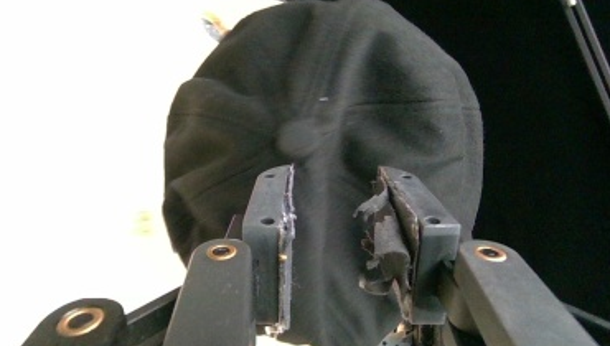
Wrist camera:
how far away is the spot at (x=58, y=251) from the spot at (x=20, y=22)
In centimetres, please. Around 20.7cm, point to point.
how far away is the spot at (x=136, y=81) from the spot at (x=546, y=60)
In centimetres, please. Around 115.0cm, point to point.
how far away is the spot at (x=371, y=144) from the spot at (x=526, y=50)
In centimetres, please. Around 118.7cm, point to point.
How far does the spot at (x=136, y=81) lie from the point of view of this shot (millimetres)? I'd estimate 384mm.
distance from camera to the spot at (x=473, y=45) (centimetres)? Estimated at 117.3cm.
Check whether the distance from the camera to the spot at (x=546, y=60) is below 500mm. no
